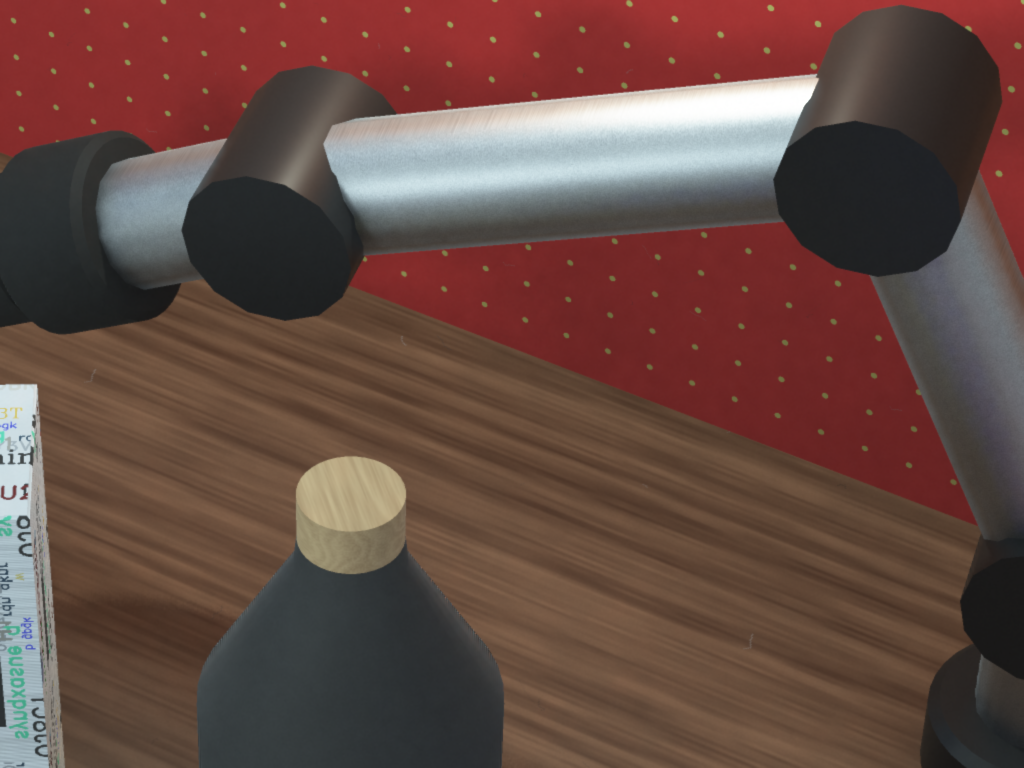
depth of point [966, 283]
Point [966, 283] sits about 1.20 m away.

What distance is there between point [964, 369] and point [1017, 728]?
That's roughly 0.16 m.

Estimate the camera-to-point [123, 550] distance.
Depth: 1.44 m.

